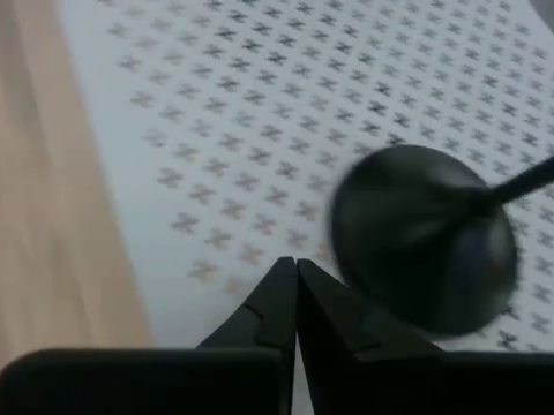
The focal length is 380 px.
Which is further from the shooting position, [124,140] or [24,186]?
[24,186]

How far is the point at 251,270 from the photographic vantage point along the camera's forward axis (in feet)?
0.38

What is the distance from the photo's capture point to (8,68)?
29.1 cm

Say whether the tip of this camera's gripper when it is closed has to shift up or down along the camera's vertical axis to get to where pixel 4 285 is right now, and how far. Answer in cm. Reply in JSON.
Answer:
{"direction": "down", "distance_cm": 3.1}

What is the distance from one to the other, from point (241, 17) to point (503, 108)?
12.1 cm

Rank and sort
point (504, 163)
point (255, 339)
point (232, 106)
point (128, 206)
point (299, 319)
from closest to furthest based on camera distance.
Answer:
1. point (255, 339)
2. point (299, 319)
3. point (128, 206)
4. point (232, 106)
5. point (504, 163)

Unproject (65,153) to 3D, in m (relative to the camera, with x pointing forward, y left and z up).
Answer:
(0.276, 0.159, 0.040)

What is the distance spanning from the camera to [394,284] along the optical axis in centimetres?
12.0

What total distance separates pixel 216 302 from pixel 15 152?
0.802ft

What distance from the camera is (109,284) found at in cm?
24.8

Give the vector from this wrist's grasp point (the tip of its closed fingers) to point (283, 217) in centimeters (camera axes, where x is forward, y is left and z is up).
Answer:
(1.6, 0.4, 1.6)

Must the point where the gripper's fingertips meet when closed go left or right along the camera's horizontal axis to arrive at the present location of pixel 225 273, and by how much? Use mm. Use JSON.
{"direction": "left", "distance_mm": 21}

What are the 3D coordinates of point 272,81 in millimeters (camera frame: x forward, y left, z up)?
(147, 2, 49)

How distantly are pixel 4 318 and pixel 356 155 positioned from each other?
0.23 metres

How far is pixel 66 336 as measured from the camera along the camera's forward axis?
230 millimetres

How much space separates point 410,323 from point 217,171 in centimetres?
7.9

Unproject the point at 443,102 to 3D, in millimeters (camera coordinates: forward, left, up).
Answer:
(164, -71, 45)

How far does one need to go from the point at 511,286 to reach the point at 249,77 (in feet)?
0.39

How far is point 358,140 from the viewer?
0.476 feet

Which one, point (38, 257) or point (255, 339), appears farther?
point (38, 257)

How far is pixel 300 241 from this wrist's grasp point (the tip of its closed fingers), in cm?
1.6

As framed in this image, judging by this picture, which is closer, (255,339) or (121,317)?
(255,339)

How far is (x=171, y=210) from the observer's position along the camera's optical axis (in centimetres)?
11.7

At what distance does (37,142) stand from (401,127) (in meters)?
0.26

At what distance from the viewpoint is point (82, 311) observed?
23.8 centimetres

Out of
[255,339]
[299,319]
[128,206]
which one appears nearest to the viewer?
[255,339]

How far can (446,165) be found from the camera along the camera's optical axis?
14.1 centimetres
